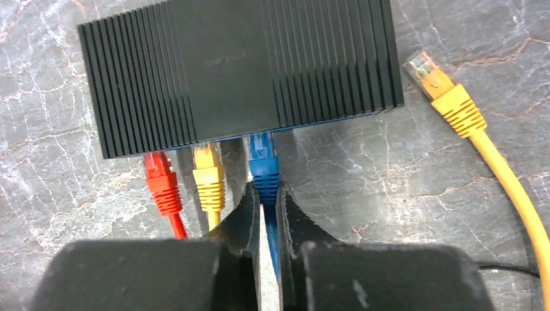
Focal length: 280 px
Looking through the camera, the blue plug at (264, 170) is about 13 cm away.
Looking through the camera, the point at (229, 19) is about 11 cm away.
Looking through the camera, the point at (47, 208) is about 19 cm away.
Looking through the camera, the point at (59, 94) is about 18 cm away.
Looking through the camera, the point at (235, 93) is about 12 cm away.
